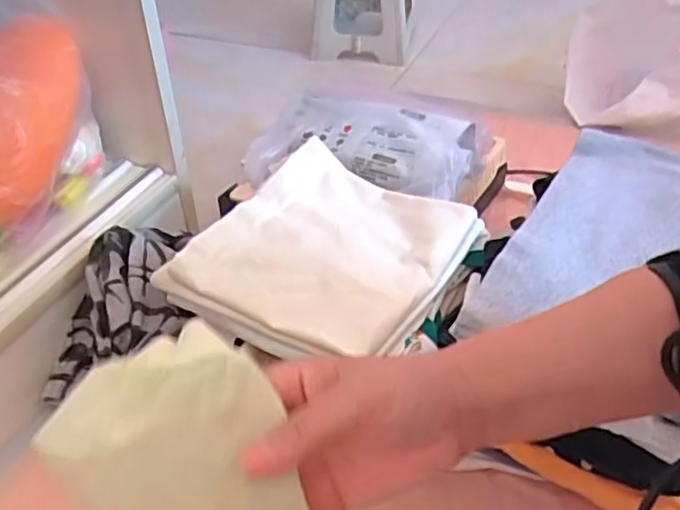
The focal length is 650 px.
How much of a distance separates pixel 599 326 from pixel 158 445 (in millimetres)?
217

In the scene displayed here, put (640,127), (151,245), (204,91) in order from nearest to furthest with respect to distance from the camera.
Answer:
1. (151,245)
2. (640,127)
3. (204,91)

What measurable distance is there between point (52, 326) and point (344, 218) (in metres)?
0.28

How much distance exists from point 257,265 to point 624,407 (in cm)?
29.9

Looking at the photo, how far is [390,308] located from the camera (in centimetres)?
49.7

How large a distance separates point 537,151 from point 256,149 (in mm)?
470

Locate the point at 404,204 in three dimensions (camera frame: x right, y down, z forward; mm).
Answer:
(58, -45, 588)

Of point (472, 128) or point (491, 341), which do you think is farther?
point (472, 128)

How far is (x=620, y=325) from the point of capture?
0.33 metres

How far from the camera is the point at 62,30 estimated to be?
24.09 inches

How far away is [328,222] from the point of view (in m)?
0.57

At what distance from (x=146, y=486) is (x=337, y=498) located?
0.10 meters

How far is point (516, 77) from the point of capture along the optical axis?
3.905 feet

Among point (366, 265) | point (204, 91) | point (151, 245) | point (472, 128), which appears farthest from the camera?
point (204, 91)

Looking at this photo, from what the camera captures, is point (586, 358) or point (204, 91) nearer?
point (586, 358)

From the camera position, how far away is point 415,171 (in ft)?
2.26

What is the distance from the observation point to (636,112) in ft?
3.08

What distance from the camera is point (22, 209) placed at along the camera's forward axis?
554 mm

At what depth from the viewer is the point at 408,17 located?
1.26 metres

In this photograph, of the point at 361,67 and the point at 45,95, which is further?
the point at 361,67

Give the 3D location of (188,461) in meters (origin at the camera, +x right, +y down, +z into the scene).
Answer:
(-0.063, 0.085, 0.270)

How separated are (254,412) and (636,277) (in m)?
0.21

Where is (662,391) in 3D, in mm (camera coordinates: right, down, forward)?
(162, 68, 325)
